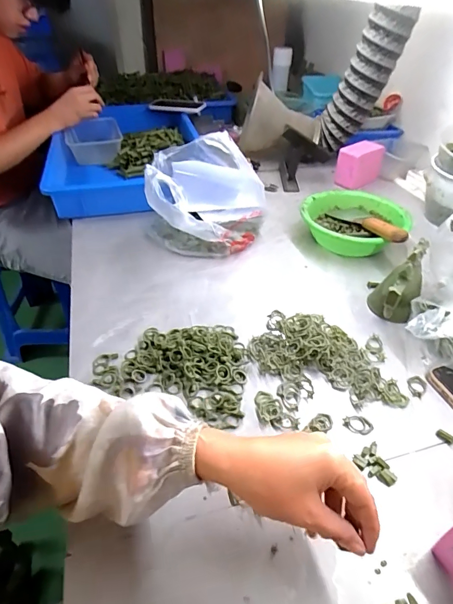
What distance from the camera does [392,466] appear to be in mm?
423

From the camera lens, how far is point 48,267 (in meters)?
1.04

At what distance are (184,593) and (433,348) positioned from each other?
1.403ft

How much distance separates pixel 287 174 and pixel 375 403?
64.8cm

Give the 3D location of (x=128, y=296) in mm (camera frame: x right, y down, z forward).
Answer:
(-163, -10, 639)

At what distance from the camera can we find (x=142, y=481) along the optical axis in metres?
0.29

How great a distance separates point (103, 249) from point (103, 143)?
0.43m

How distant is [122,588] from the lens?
337 millimetres

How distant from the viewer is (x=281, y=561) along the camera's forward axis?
349mm

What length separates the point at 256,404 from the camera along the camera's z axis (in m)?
0.48

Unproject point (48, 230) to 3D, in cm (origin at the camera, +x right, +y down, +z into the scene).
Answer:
(-47.7, -19.0, 102.5)

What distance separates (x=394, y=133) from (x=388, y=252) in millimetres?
576

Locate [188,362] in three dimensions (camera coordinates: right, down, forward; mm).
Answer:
(-51, 81, 509)

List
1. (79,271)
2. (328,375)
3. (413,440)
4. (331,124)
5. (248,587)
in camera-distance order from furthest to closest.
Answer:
1. (331,124)
2. (79,271)
3. (328,375)
4. (413,440)
5. (248,587)

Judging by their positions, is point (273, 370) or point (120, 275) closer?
point (273, 370)

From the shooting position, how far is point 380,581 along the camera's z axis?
0.34 m

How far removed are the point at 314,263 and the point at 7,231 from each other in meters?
0.82

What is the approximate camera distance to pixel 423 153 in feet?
3.33

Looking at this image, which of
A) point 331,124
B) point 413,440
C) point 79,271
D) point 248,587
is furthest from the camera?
point 331,124

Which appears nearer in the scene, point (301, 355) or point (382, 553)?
point (382, 553)

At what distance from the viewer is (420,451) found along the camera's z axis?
0.44 meters

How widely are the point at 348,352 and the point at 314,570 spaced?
27.2 cm

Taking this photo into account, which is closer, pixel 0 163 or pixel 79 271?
pixel 79 271
